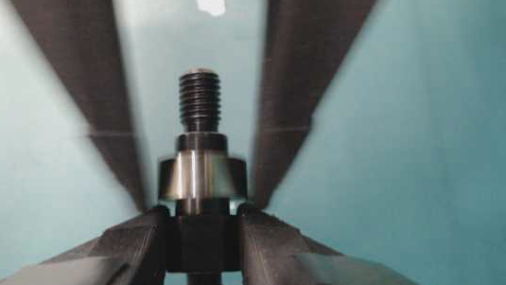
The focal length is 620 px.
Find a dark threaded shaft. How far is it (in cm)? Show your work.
Pixel: (200, 83)
Opposite edges: (200, 68), (200, 131)
Span in pixels = 131 - 68 = 63 px
Physical span ≈ 1.6 cm
Depth = focal length · physical span / span in pixels = 620 · 1.6 / 63 = 15.7 cm
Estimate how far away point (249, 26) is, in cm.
25.2
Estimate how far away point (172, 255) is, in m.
0.152
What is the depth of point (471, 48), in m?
0.249
